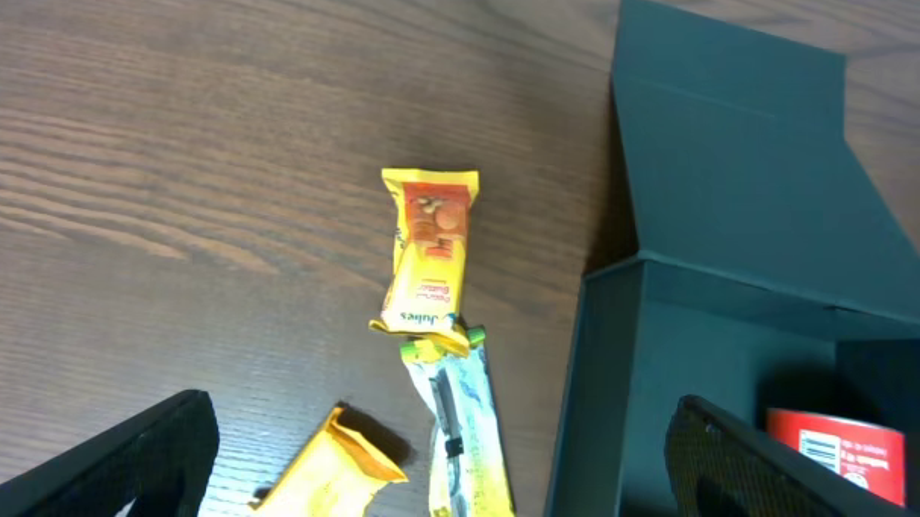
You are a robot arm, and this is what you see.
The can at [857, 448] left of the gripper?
No.
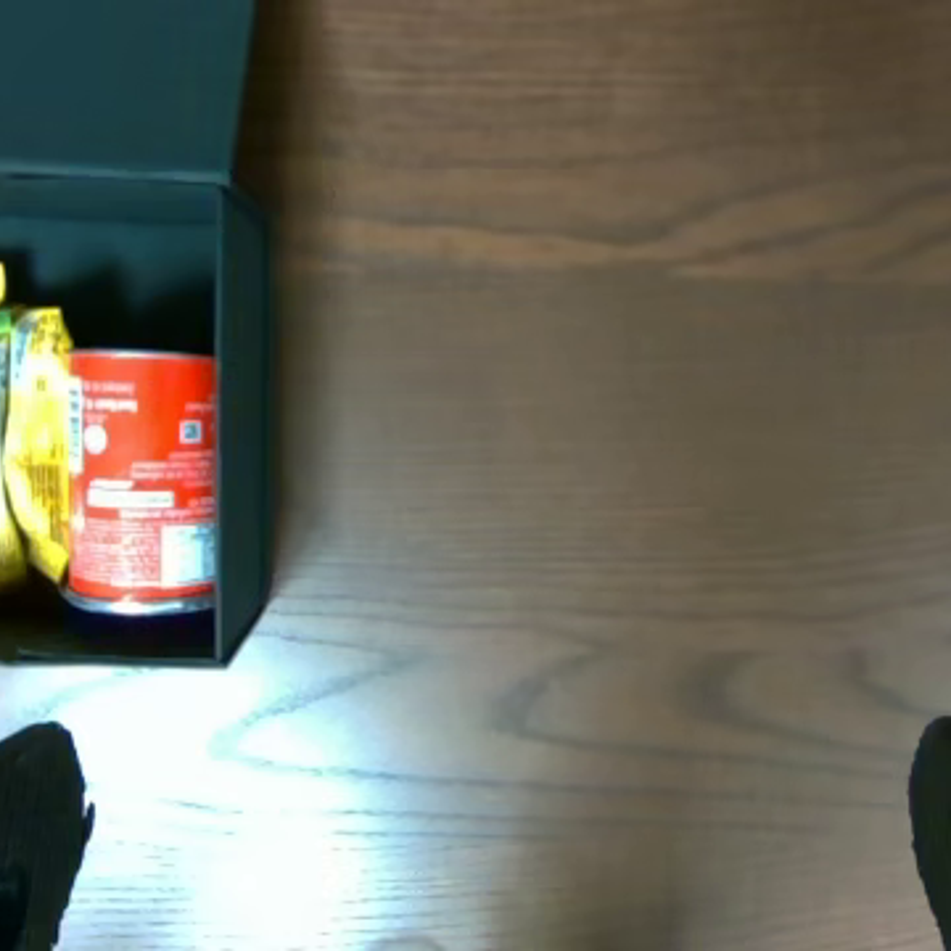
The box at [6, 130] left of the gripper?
Yes.
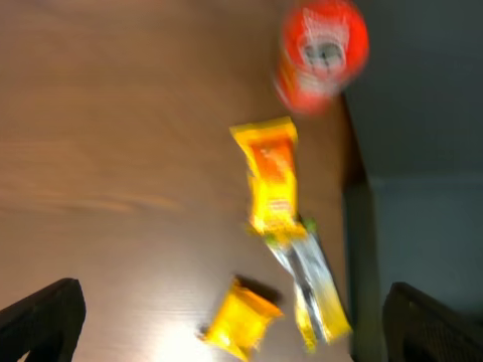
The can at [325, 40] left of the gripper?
No.
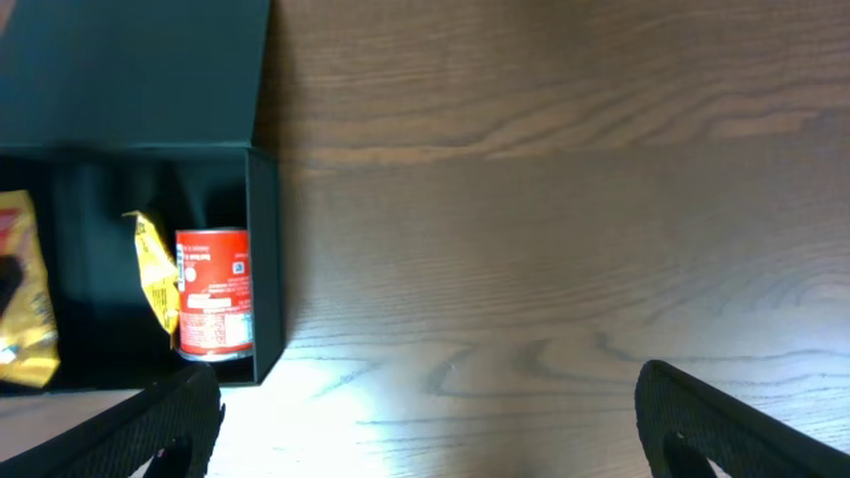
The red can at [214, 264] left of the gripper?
Yes.
